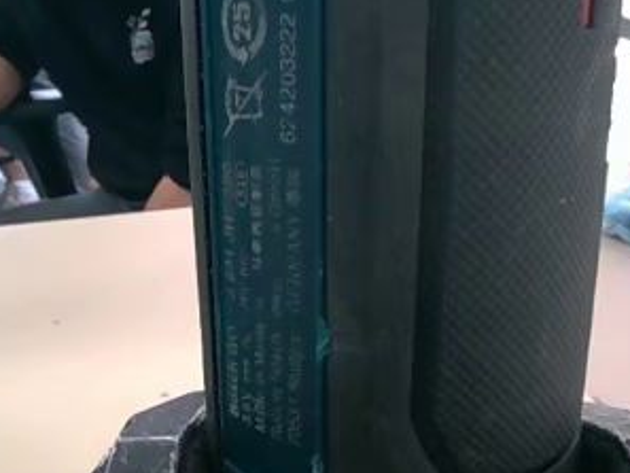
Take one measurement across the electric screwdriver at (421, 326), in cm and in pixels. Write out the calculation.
Physical size ≈ 3.2 cm
Edge pixels: (206, 326), (588, 326)
Size in pixels = 588 − 206 = 382 px
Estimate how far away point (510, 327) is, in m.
0.07
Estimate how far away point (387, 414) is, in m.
0.07
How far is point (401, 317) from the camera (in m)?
0.06
